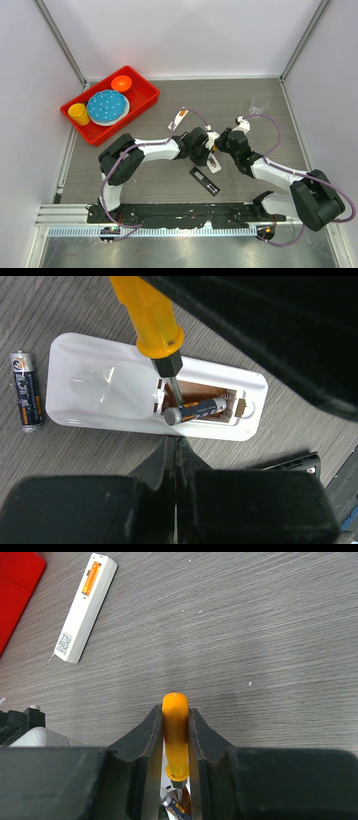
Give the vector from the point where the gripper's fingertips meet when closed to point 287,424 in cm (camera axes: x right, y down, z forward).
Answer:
(9.4, -0.7, 3.3)

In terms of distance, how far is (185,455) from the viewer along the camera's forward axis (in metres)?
0.10

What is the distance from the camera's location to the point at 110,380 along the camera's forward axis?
0.396 feet

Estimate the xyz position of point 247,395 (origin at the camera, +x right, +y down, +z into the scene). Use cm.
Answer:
(4.4, -1.0, 14.2)

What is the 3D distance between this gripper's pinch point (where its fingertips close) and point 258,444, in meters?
0.07

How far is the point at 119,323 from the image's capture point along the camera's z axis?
0.13 m

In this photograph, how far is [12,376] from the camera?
0.12m

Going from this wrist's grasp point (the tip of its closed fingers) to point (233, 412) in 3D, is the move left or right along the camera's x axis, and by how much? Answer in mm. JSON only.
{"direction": "right", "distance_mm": 38}

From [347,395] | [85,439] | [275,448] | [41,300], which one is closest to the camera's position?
[347,395]

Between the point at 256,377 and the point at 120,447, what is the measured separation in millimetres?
101

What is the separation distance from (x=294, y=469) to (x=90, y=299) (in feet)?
0.63

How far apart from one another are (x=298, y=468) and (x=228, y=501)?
18.2 cm

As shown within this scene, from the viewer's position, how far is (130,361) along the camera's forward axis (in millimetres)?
121

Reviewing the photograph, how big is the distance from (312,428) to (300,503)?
0.622ft

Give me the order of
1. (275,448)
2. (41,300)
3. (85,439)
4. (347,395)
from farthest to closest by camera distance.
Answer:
(275,448) → (85,439) → (41,300) → (347,395)

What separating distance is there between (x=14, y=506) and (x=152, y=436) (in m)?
0.12

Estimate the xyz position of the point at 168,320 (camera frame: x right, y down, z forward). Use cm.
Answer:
(-0.4, -3.1, 7.5)

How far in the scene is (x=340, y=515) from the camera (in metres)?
0.24

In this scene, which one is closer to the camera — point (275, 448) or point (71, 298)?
point (71, 298)

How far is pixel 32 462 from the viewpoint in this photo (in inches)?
5.12

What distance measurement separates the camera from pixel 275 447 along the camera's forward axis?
185 millimetres

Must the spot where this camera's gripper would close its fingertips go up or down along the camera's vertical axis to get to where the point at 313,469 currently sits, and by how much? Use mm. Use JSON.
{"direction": "down", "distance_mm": 32}

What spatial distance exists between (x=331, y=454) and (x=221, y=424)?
0.14 meters

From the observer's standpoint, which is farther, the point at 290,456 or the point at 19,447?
the point at 290,456

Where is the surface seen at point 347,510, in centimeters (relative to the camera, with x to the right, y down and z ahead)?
(18.3, 10.8, 23.7)

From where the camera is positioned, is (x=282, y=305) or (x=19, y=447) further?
(x=19, y=447)

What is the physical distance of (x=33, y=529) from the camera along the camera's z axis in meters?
0.03
